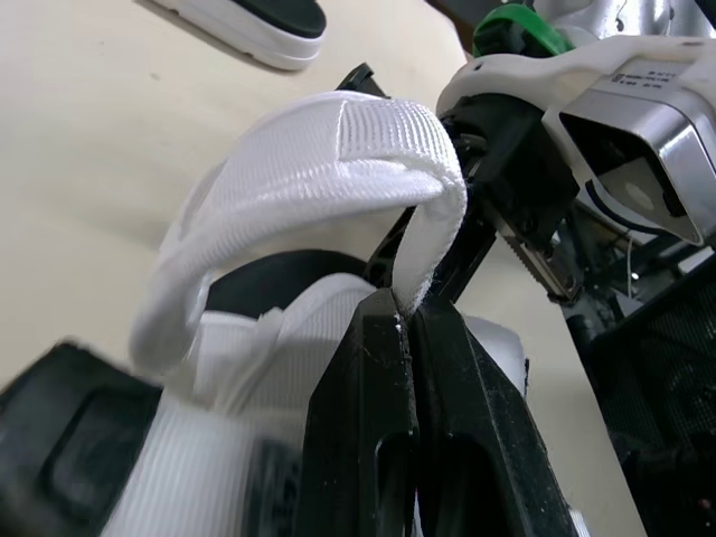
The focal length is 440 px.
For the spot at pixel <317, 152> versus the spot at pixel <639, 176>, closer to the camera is the spot at pixel <317, 152>.
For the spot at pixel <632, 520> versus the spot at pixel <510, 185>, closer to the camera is the spot at pixel <510, 185>.
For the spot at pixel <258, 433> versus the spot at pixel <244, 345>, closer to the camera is the spot at pixel <258, 433>.
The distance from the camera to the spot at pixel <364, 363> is 6.7 cm.
